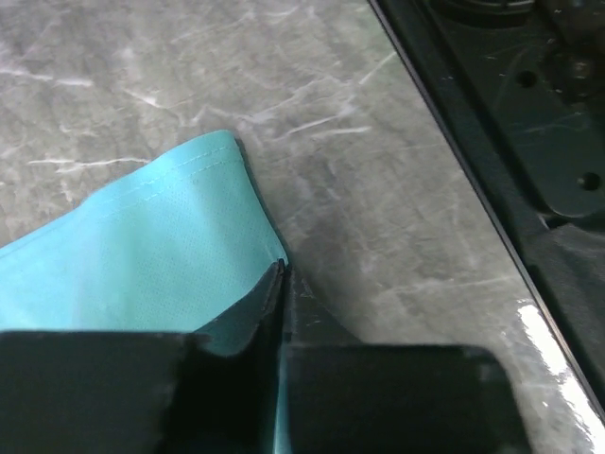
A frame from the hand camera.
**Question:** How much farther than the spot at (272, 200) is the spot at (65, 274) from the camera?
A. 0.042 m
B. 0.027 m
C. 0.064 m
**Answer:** B

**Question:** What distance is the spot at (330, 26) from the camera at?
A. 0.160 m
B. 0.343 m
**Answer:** A

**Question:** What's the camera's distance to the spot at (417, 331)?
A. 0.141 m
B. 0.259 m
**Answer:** A

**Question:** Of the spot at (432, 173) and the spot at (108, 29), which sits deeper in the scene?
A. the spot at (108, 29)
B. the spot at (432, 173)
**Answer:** A

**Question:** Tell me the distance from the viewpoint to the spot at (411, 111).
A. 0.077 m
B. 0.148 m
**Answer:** B

